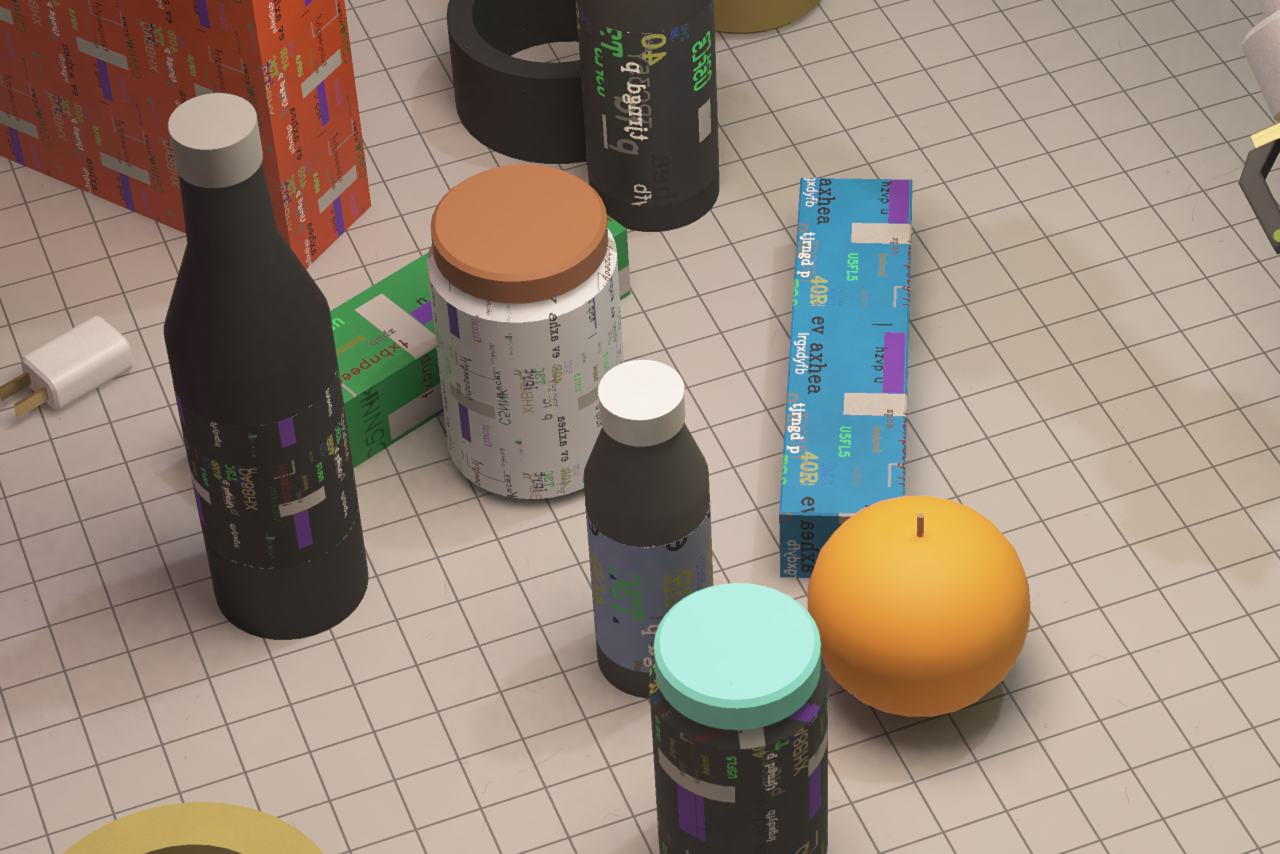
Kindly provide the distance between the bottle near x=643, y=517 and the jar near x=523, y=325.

0.11 m

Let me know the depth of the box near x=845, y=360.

1.30 m

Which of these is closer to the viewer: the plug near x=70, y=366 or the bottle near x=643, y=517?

the bottle

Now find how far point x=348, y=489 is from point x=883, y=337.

0.23 m

